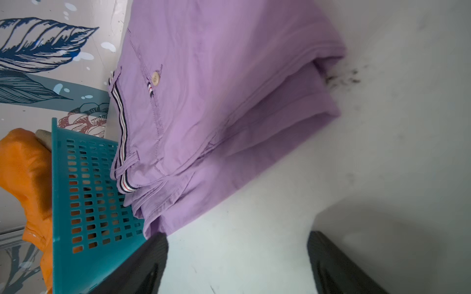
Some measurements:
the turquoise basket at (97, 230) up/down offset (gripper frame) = Down by 8.9 cm.
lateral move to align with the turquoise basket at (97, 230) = Left by 17.0 cm.
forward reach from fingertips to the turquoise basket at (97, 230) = 7.4 cm.
